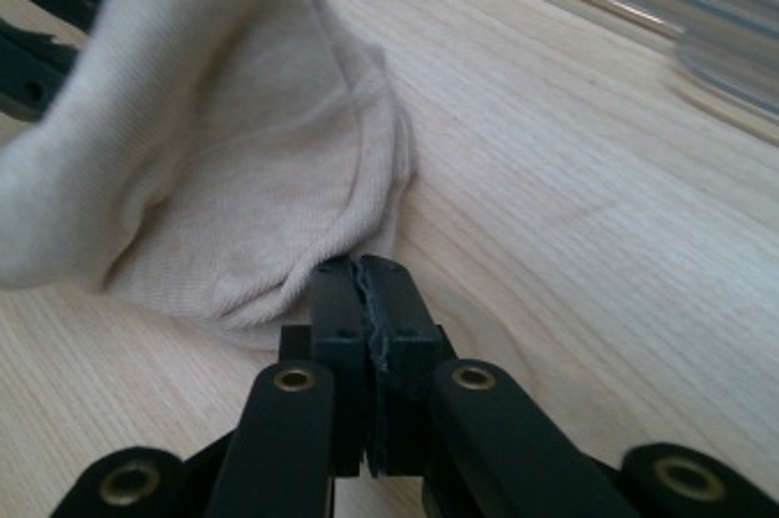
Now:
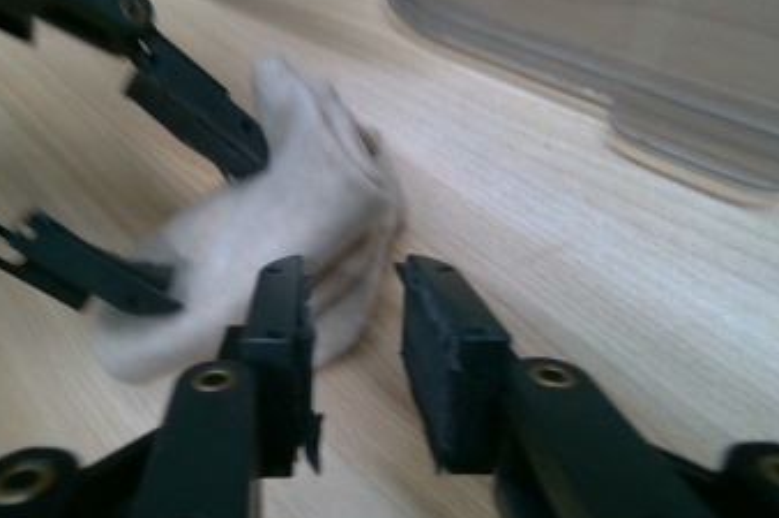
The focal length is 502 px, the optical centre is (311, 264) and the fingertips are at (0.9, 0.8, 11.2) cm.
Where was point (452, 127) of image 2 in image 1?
[477, 54]
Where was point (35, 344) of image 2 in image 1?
out of view
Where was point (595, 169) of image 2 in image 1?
[650, 114]
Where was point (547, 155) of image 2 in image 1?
[592, 94]
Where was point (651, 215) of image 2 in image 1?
[715, 173]
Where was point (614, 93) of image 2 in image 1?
[685, 20]
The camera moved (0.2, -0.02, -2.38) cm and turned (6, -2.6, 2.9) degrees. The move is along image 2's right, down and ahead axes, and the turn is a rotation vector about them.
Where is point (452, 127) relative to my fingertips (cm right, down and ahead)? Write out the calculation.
Match in image 1: (477, 54)
Lens distortion: small
With the camera's turn undone = (477, 54) rotated by (-6, 2.6, -2.9) degrees = (486, 102)
Parallax in x = 486 - 452 = 34 px
Pixels from centre = 486 - 311 = 175 px
Depth = (focal length * move right - pixels from centre * move ahead) / parallax = (502 * 0.2 - 175 * (-2.38)) / 34 = (100.4 - (-416.5)) / 34 = 516.9 / 34 = 15.2 cm
Right of the camera = (x - centre x) * depth / focal length = (452 - 311) * 15.2 / 502 = 4.3 cm
Down from the camera = (y - centre y) * depth / focal length = (127 - 264) * 15.2 / 502 = -4.1 cm
Offset = (right, down, depth) - fingertips = (4.3, -4.1, 15.2) - (0.9, 0.8, 11.2) = (3.4, -4.9, 4.0) cm
If I closed now, would that point be between the fingertips? no
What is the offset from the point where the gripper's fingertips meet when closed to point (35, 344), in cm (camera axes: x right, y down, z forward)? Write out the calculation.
Match in image 1: out of view, so can't triangulate
Depth by eye ~ 17.3 cm
Right of the camera = (x - centre x) * depth / focal length = (35 - 311) * 17.3 / 502 = -9.5 cm
Down from the camera = (y - centre y) * depth / focal length = (344 - 264) * 17.3 / 502 = 2.8 cm
Offset = (right, down, depth) - fingertips = (-9.5, 2.8, 17.3) - (0.9, 0.8, 11.2) = (-10.4, 2.0, 6.1) cm
If I closed now, would that point be between the fingertips? no
